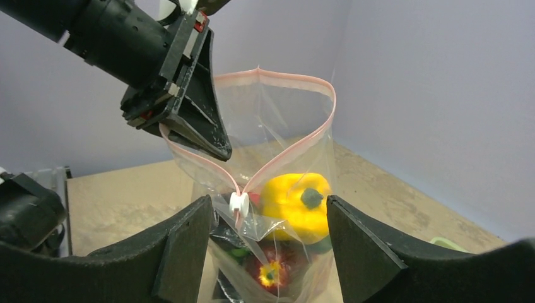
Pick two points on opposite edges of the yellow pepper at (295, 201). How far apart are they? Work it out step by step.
Physical span ≈ 5.8 cm
Edges: (295, 173), (295, 233)
Span in the image = 233 − 173 = 60 px
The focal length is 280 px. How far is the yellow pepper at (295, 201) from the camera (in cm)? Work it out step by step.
Distance from the camera = focal length × physical span ÷ span in the image = 280 × 5.8 ÷ 60 = 27.1 cm
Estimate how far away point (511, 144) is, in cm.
53.6
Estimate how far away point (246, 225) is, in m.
0.188
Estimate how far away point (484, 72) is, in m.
0.553
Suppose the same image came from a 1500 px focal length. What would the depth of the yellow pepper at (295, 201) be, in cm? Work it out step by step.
Distance from the camera = focal length × physical span ÷ span in the image = 1500 × 5.8 ÷ 60 = 145.0 cm
